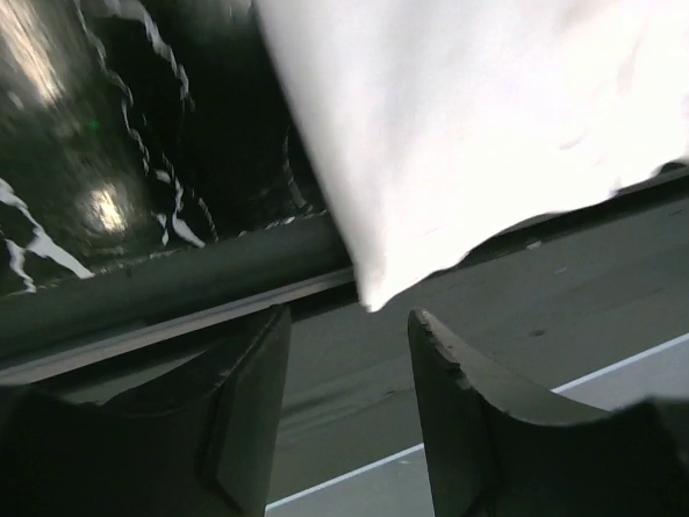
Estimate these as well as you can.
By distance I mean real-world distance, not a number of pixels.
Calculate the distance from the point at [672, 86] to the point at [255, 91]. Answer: Roughly 15.3 cm in a straight line.
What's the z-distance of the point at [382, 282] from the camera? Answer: The camera is 16.4 cm from the point at [382, 282].
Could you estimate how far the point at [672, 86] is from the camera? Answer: Its depth is about 16.5 cm.
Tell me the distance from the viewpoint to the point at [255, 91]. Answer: Estimated at 12.5 cm.
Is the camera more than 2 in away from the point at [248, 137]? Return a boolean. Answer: true
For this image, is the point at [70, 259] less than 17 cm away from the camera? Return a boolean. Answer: true
